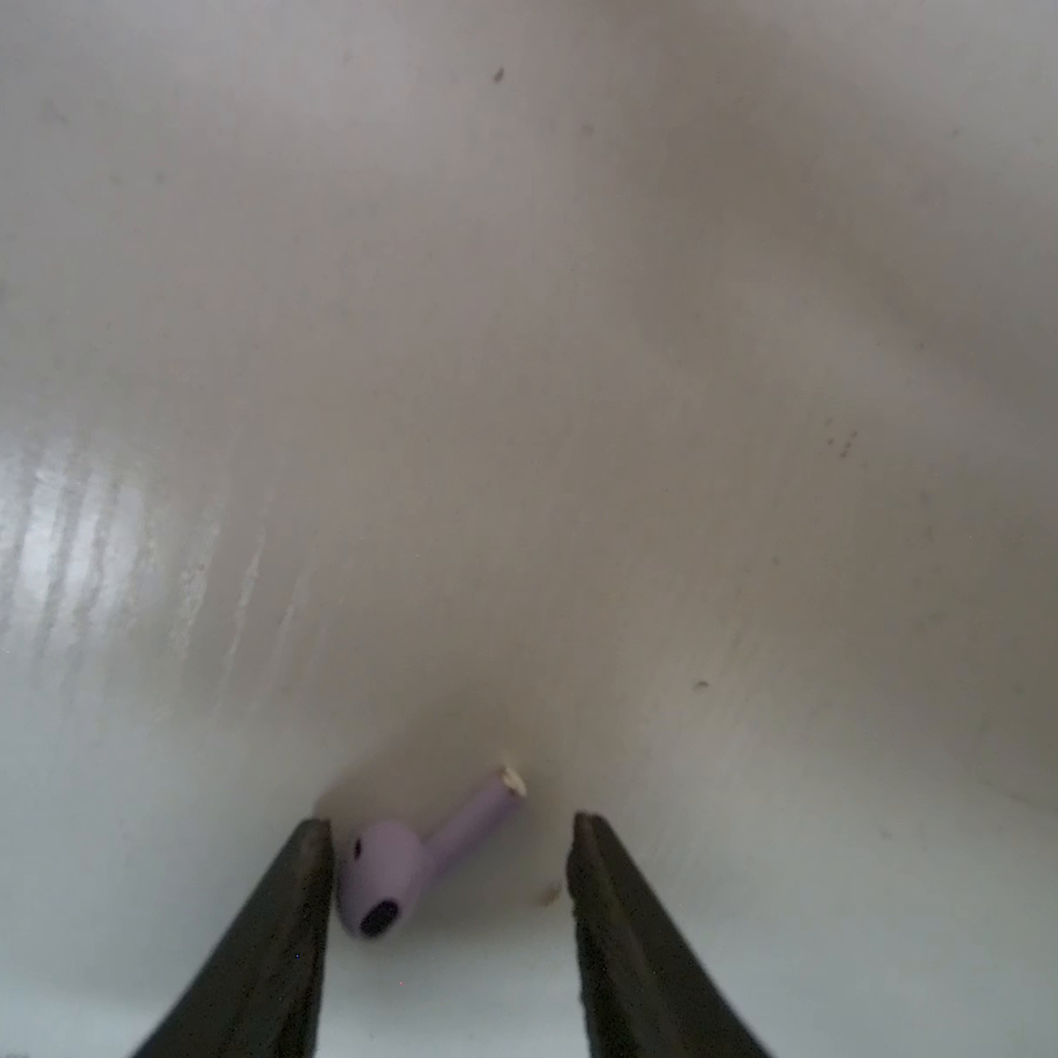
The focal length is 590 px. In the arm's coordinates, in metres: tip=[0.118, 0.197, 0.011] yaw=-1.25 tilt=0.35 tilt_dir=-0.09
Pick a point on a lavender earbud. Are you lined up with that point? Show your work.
Lavender earbud: at (389, 865)
Going straight down, the gripper lands at: (442, 826)
Offset right in the picture ≈ -0.009 m
Offset up in the picture ≈ -0.003 m
Picture right, in the arm's axes = (cos(yaw), sin(yaw)) = (cos(-1.25), sin(-1.25)) = (0.315, -0.949)
Picture up, in the arm's axes = (-sin(yaw), cos(yaw)) = (0.949, 0.315)
Move = offset right × picture right + offset up × picture up = -0.009 × (0.315, -0.949) + (-0.003) × (0.949, 0.315) = (-0.006, 0.008) m
New position = tip + move = (0.118, 0.197) + (-0.006, 0.008) = (0.112, 0.205) m
Length of the move = √((-0.006)² + 0.008²) = 0.010 m
Lined up (within 0.02 m)? 0.010 < 0.02, so yes
